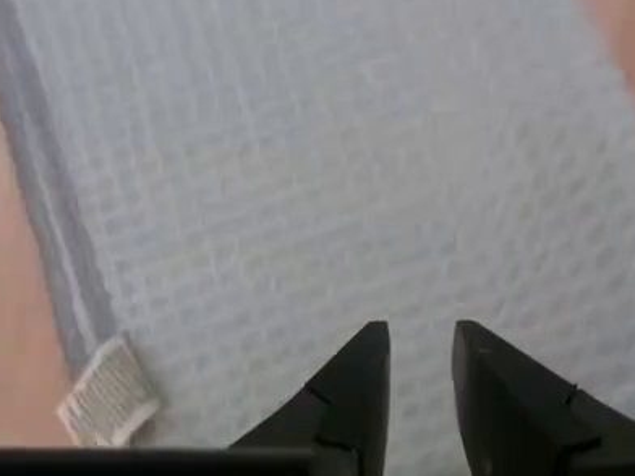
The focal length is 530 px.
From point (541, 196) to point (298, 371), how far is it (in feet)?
0.29

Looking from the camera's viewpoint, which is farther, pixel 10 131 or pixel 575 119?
pixel 10 131

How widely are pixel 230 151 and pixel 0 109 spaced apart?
82 millimetres

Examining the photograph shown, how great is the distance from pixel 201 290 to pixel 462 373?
100 mm

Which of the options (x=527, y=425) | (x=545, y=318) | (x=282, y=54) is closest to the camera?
(x=527, y=425)

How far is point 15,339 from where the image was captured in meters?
0.17

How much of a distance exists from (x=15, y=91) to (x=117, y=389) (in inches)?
4.15

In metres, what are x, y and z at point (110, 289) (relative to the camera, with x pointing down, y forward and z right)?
(0.016, 0.169, -0.064)

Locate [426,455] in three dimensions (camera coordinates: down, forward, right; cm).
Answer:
(6.2, 14.3, 3.1)

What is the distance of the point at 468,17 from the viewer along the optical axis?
161mm

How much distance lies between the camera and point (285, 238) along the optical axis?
0.528ft

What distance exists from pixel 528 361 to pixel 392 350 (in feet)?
0.23

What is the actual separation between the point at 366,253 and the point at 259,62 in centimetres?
7.1

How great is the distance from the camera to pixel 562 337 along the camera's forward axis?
0.463ft

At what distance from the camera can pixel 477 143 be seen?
0.15 meters

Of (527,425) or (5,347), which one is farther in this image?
(5,347)

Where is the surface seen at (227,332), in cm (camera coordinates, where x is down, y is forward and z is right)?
(2.9, 16.0, -2.7)

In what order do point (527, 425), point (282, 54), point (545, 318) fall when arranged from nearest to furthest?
1. point (527, 425)
2. point (545, 318)
3. point (282, 54)

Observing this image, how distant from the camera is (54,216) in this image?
0.18 m

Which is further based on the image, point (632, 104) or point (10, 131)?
point (10, 131)

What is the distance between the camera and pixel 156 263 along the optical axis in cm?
16.7

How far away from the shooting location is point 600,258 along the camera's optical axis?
0.468 ft

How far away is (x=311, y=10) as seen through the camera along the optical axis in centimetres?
17.1
